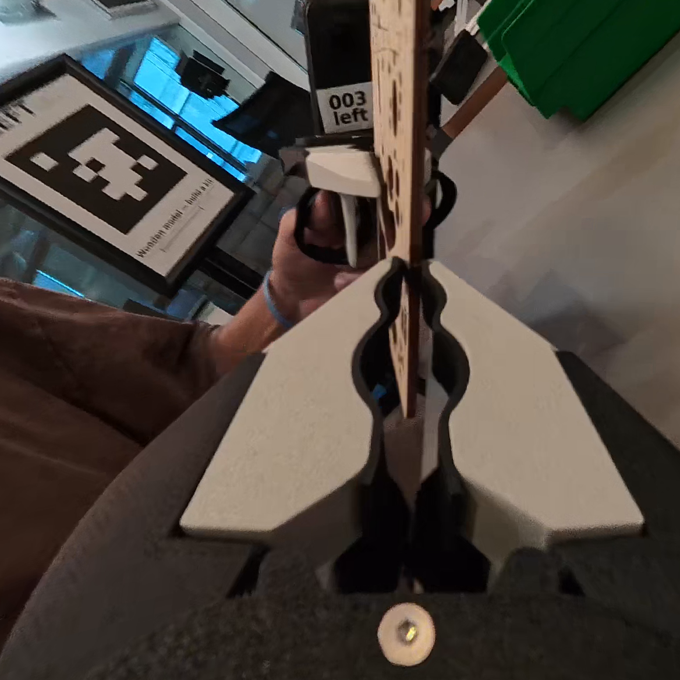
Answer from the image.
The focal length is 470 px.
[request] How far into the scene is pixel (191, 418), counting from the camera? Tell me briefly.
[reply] About 0.087 m from the camera.
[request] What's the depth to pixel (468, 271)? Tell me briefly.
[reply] About 0.398 m.
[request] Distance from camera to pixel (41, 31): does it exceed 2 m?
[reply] Yes.
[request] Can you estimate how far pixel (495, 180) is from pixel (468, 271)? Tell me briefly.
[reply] Best guess: 0.133 m.
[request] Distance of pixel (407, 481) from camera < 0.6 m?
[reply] Yes.
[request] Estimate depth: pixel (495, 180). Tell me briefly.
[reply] I'd say 0.462 m.
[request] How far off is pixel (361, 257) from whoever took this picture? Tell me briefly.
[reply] It's 0.257 m away.
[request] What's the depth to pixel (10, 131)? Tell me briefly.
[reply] 0.626 m from the camera.
